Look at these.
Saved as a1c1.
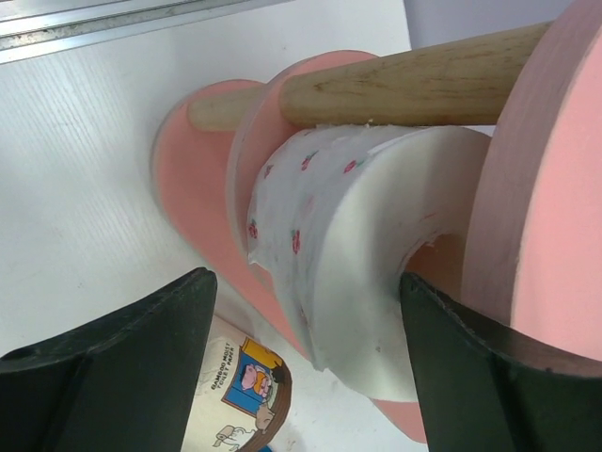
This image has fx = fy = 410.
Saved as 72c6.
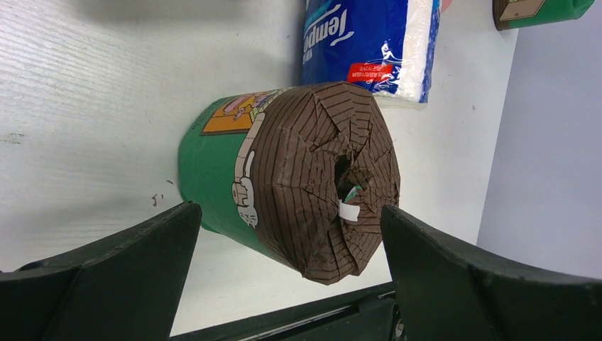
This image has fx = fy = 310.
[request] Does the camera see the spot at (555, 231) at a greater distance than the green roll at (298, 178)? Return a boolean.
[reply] true
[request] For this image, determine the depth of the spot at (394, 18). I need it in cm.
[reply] 21.5 cm
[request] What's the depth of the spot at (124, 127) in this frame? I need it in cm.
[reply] 19.7 cm
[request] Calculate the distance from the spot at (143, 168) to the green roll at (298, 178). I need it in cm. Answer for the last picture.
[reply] 12.2 cm
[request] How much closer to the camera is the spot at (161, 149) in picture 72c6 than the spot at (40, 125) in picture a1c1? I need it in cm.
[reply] 12.6 cm
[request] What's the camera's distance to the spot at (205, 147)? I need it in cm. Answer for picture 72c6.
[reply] 19.1 cm
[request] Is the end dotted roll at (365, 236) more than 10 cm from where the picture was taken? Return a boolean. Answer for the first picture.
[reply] true
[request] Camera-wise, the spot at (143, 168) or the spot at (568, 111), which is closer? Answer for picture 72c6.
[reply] the spot at (143, 168)
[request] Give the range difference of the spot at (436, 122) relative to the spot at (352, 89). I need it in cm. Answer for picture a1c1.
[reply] -2.7 cm
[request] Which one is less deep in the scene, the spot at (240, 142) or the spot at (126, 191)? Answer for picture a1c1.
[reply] the spot at (240, 142)
